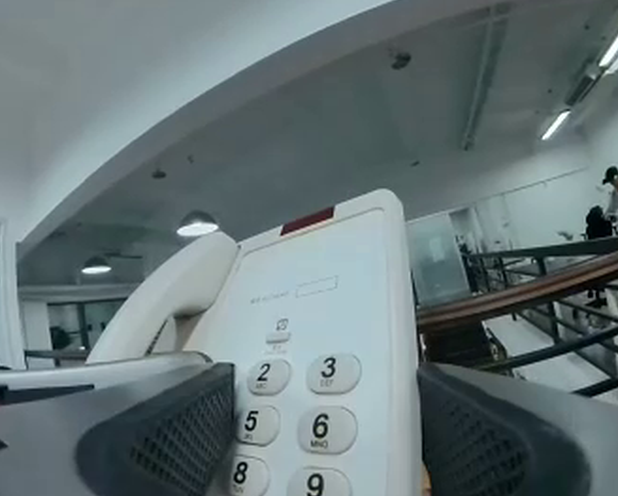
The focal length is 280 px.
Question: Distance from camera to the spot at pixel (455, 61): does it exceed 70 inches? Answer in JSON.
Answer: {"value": true}

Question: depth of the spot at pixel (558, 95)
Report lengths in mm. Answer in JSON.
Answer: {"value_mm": 3602}

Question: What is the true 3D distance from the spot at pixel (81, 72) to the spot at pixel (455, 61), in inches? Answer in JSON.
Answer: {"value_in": 162.2}

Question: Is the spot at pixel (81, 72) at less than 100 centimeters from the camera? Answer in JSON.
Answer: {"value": false}

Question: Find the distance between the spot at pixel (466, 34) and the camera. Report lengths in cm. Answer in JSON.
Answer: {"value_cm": 244.1}

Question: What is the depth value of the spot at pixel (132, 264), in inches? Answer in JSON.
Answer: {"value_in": 222.3}

